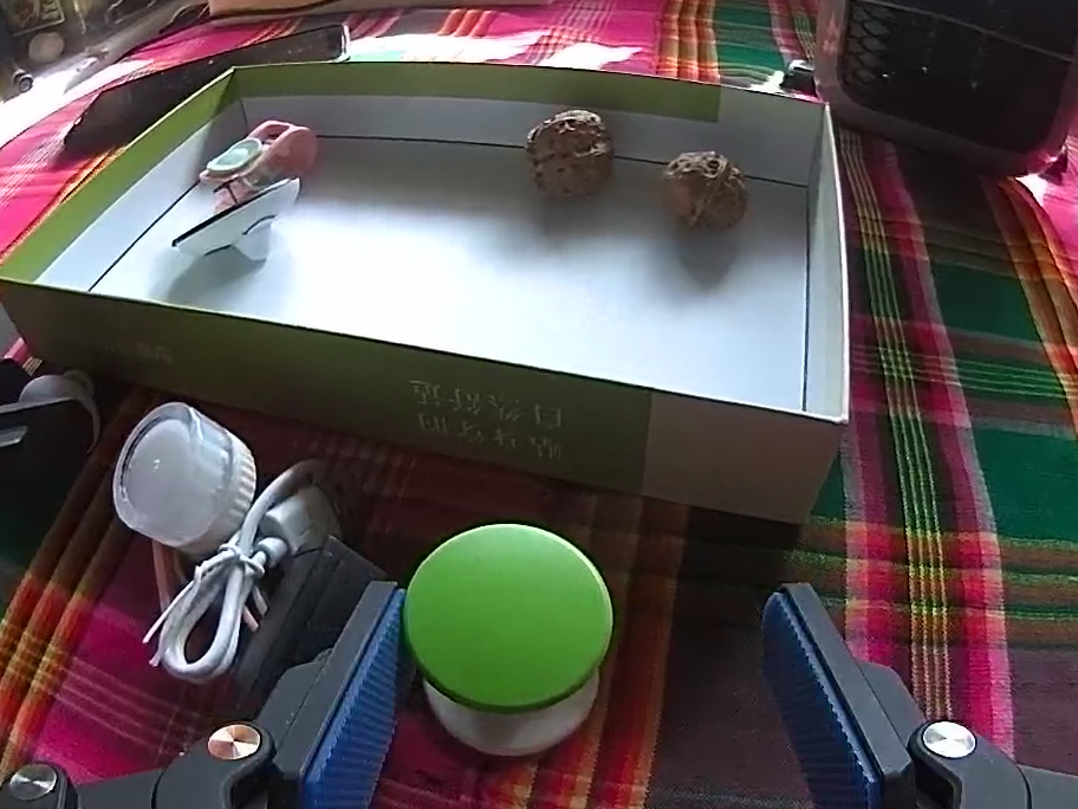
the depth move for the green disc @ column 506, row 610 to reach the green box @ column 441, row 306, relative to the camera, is farther
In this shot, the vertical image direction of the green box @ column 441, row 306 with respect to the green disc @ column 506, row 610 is up.
